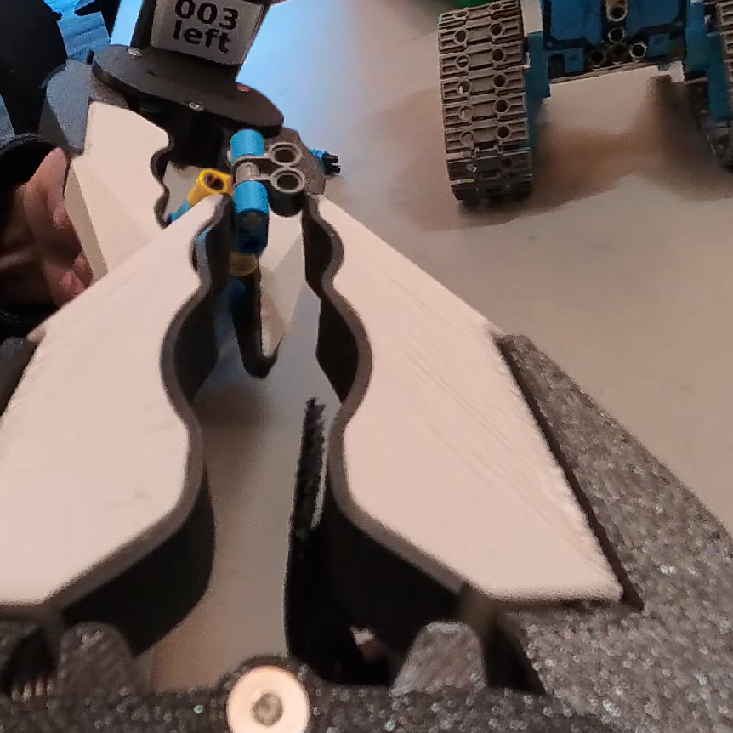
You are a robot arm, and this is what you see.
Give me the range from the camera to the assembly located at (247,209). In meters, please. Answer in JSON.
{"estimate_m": 0.134}
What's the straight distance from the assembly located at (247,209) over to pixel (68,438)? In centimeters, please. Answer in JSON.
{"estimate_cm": 7.0}
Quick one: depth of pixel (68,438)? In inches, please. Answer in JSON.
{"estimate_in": 3.0}
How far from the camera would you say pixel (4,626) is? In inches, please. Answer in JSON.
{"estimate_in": 2.4}
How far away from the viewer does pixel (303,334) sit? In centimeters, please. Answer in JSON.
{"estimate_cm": 31.6}
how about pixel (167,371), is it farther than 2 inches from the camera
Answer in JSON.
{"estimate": true}
